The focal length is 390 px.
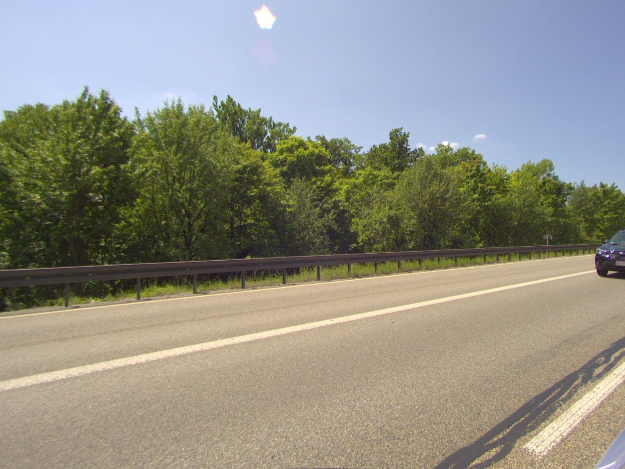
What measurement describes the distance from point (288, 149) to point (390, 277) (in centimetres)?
1736

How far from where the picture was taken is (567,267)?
1581 cm

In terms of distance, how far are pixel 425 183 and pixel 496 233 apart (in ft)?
55.4

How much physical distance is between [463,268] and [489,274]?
6.96 ft

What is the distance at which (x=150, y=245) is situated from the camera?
15.1m

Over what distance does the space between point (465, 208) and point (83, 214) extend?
22164 mm

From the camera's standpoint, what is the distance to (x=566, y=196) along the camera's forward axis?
44144mm

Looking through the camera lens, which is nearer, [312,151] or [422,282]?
[422,282]

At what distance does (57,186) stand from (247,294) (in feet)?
25.0

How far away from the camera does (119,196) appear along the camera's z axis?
1453 cm

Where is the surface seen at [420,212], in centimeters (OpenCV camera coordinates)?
(688, -137, 2417)

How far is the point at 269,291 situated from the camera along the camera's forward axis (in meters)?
9.48

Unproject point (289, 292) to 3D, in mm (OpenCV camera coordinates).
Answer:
(-528, 1323, 9204)

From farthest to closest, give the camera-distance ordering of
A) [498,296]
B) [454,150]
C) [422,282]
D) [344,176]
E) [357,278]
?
[454,150] → [344,176] → [357,278] → [422,282] → [498,296]

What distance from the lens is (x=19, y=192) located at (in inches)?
507

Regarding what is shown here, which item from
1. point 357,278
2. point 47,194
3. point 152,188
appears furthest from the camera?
point 152,188

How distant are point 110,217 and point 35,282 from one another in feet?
22.8

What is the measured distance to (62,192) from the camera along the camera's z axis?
11820 millimetres

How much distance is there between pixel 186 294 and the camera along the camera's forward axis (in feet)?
30.9

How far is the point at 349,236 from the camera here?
2569 cm

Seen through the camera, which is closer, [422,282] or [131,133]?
[422,282]

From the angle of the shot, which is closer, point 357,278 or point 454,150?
point 357,278

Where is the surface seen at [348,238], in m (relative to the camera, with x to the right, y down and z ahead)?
(2.59, 0.25, 27.40)
